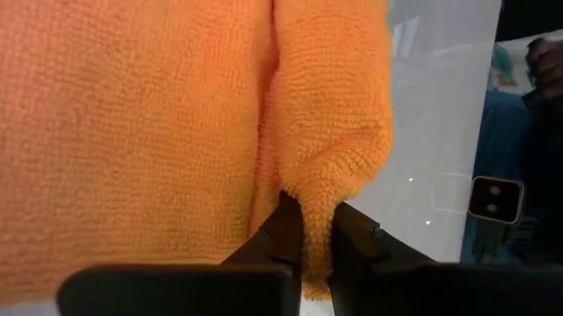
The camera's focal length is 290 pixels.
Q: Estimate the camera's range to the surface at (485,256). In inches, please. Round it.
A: 12
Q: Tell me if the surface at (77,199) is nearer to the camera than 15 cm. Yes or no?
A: Yes.
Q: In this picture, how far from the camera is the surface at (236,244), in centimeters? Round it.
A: 11
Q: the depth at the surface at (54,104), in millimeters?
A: 76
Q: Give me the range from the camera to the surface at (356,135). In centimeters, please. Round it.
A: 10
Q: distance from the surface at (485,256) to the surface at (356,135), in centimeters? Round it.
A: 30
